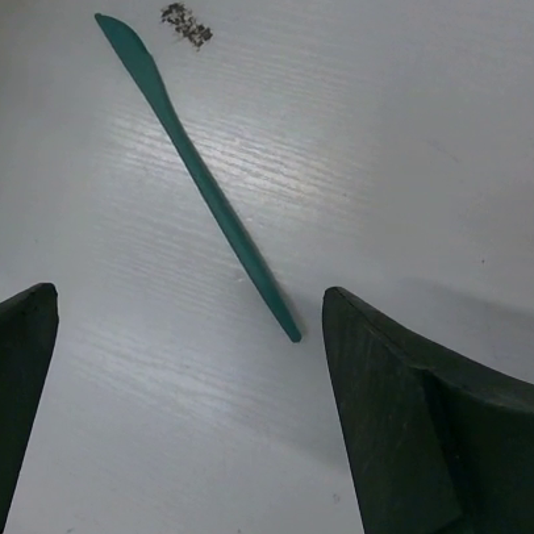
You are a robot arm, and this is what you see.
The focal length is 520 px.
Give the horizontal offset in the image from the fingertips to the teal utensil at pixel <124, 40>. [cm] Left: 3.7 centimeters.
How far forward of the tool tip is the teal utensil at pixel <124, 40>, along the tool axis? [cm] Approximately 15.6 centimeters.
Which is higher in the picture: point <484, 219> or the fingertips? Point <484, 219>.
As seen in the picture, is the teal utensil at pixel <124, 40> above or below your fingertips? Above.
